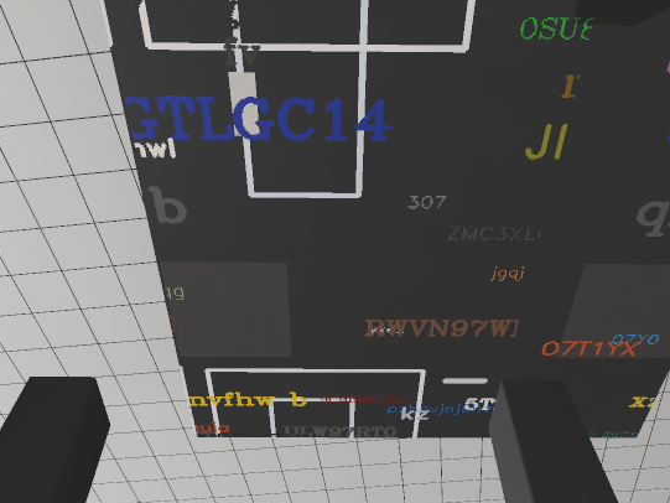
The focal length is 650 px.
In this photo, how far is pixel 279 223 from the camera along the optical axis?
0.128m

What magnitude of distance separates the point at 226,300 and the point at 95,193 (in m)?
0.037

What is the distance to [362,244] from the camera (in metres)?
0.131

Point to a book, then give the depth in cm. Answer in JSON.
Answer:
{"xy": [440, 154], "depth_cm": 11.8}

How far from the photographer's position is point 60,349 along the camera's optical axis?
0.570ft

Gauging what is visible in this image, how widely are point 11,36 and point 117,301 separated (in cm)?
6.7

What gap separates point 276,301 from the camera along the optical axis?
14.1 cm

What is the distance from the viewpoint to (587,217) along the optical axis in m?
0.126

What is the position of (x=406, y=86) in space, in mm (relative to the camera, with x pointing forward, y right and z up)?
(110, 12, 28)

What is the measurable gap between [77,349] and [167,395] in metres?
0.028

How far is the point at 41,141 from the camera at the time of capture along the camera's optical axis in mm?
135

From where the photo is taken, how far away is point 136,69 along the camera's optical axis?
0.355 ft

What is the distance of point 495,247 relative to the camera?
5.16 inches

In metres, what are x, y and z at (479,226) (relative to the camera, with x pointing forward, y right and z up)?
(0.128, 0.029, 0.005)
